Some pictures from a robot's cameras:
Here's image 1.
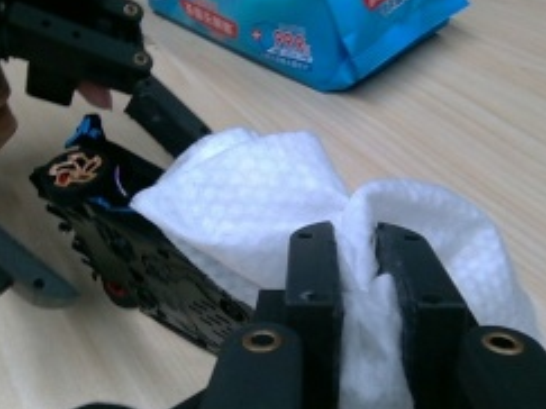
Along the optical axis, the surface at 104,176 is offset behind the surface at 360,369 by 0.081 meters.
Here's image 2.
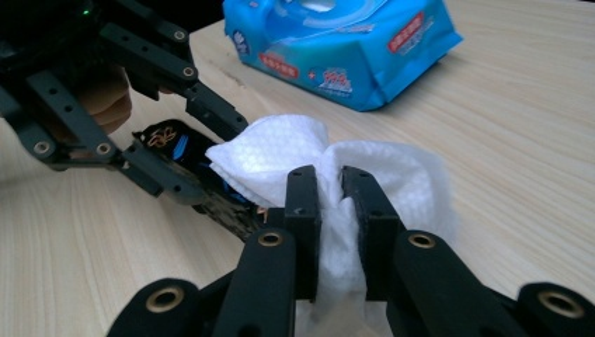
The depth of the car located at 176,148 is 0.162 meters.
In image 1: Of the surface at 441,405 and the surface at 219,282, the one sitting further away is the surface at 219,282.
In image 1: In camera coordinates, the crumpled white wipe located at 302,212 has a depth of 0.113 meters.
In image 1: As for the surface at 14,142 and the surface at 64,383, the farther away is the surface at 14,142.
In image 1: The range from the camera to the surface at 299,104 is 0.287 meters.
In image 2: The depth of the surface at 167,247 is 0.197 meters.
